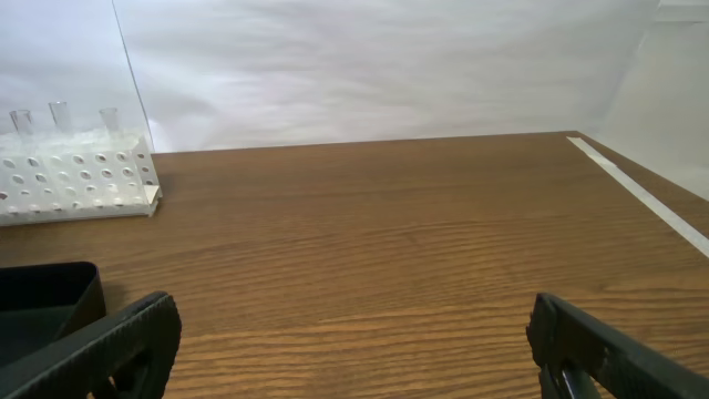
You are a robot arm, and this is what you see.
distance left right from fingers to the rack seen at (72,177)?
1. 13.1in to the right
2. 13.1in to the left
2

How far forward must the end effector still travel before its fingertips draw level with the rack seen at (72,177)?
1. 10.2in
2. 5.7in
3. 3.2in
1

